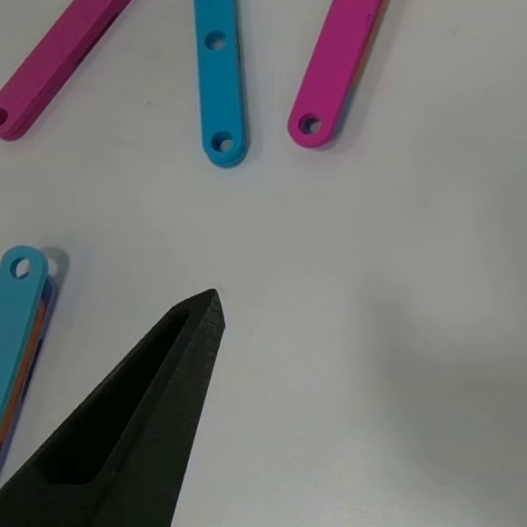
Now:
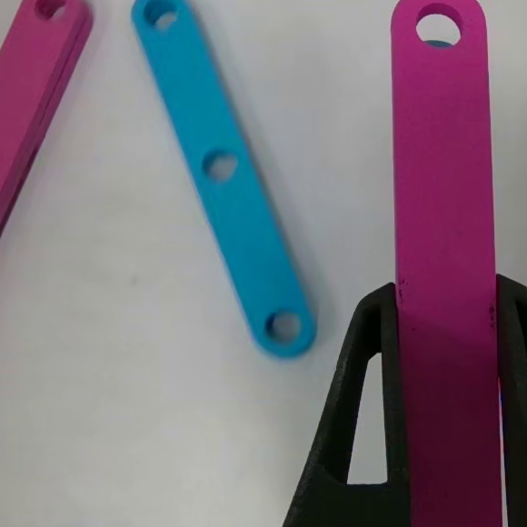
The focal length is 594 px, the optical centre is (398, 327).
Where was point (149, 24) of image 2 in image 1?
out of view
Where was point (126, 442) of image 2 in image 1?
[114, 197]
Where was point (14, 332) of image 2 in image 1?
[71, 119]
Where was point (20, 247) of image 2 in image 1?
[90, 72]
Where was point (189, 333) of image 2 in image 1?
[170, 141]
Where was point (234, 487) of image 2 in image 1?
[167, 237]
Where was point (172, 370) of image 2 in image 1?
[153, 160]
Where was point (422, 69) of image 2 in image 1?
out of view
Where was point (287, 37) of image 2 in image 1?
out of view
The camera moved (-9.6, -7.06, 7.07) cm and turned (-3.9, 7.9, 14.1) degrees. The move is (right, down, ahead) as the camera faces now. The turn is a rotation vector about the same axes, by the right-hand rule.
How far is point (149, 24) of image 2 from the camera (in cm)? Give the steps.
In image 1: out of view, so can't triangulate
Depth ≈ 17.5 cm
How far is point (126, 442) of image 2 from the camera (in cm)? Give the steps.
In image 1: (114, 197)
Lens distortion: small
Without the rotation = (114, 197) rotated by (3.9, -7.9, -14.1) degrees = (-30, 233)
Disparity in y = 233 - 442 = -209 px
Pixels from centre = 233 - 327 = -94 px
Depth = (focal length * move down - pixels from centre * move ahead) / disparity = (594 * (-7.06) - (-94) * 7.07) / (-209) = (-4193.64 - (-664.58)) / (-209) = -3529.06 / (-209) = 16.9 cm
